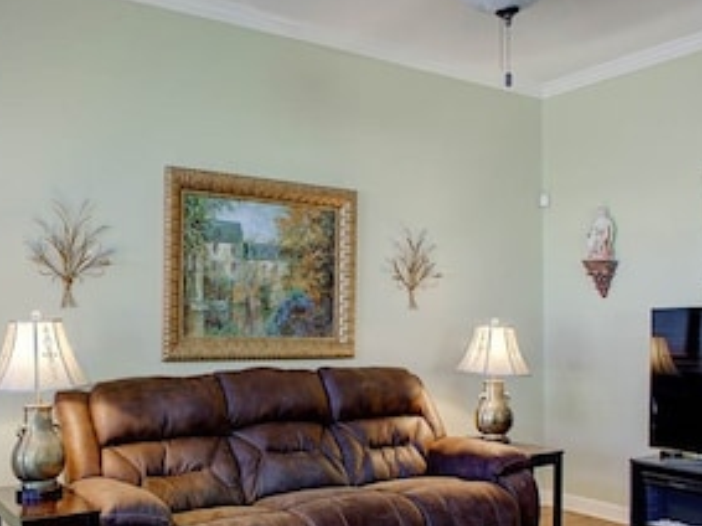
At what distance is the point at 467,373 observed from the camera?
4.95 meters

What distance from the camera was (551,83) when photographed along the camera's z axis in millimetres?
5692

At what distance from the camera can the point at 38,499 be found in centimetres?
269

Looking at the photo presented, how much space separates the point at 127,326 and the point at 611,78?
11.9 feet

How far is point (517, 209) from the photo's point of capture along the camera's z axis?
219 inches

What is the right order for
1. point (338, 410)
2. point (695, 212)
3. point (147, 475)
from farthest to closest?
point (695, 212), point (338, 410), point (147, 475)

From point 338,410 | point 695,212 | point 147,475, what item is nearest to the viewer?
point 147,475

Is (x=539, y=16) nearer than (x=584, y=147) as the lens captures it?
Yes

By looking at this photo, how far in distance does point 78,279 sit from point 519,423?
328 centimetres

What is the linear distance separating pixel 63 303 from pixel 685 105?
3.85m

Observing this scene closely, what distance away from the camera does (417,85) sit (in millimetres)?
5026

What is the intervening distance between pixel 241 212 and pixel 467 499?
1.87m

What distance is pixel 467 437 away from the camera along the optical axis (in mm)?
4555

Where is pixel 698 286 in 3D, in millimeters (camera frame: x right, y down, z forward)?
(2016, 165, 4843)

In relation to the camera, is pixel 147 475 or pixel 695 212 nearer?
pixel 147 475

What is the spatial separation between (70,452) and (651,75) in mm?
4182

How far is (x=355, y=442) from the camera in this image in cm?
396

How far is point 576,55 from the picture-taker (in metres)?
5.16

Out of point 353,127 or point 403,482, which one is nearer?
point 403,482

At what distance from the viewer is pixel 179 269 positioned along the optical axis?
3.81m

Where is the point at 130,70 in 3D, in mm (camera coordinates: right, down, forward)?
(-1116, -955, 3758)

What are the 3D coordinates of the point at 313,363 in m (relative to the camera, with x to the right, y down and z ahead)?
(-0.23, 0.59, 4.38)

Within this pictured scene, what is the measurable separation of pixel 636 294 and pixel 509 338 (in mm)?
1047
